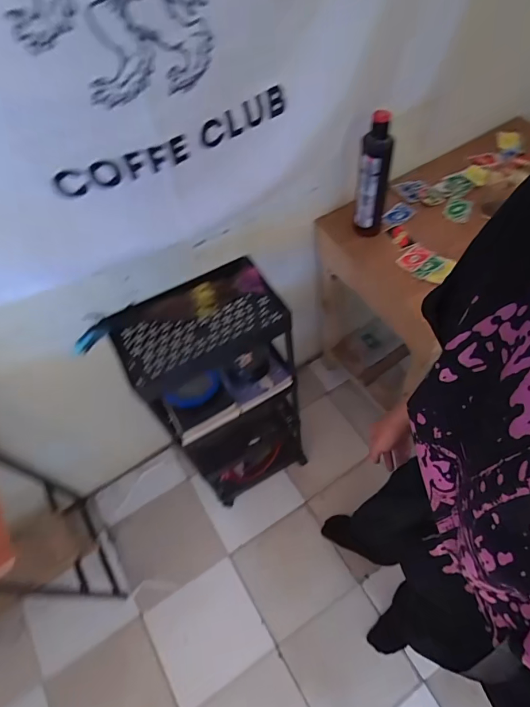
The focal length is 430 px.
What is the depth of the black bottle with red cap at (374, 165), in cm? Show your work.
Edges: (382, 109), (363, 236)
Actual size ~ 29.2 cm
Apparent size = sqrt((382 - 363)**2 + (236 - 109)**2) = 128 px
Distance from the camera = focal length * actual size / apparent size = 430 * 29.2 / 128 = 98.1 cm
